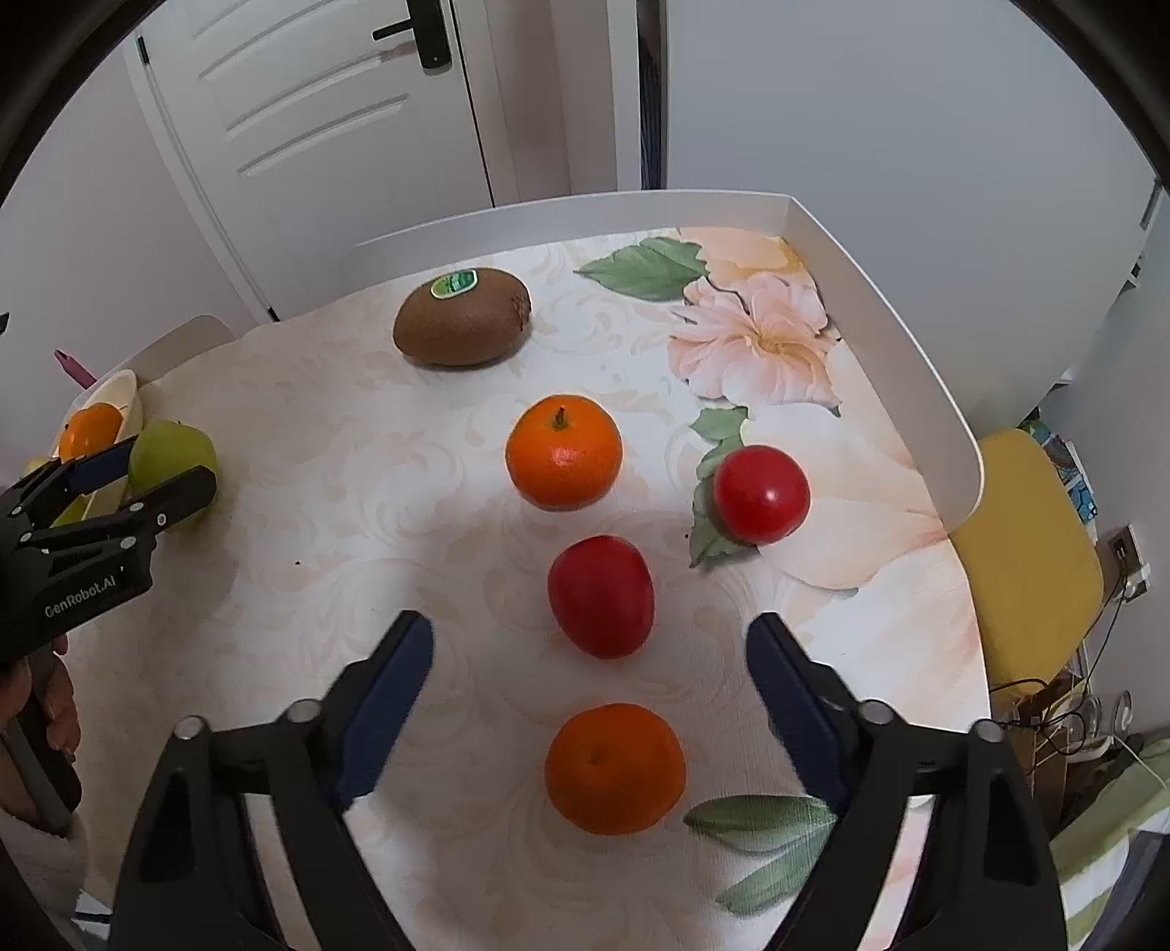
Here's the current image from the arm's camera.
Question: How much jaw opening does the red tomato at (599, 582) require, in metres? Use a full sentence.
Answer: The red tomato at (599, 582) measures 0.029 metres across.

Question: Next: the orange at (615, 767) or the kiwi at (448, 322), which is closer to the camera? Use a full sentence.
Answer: Of the orange at (615, 767) and the kiwi at (448, 322), the one in front from the camera's view is the orange.

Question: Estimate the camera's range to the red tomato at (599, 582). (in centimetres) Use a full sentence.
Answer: The distance between the lens and the red tomato at (599, 582) is 11.9 centimetres.

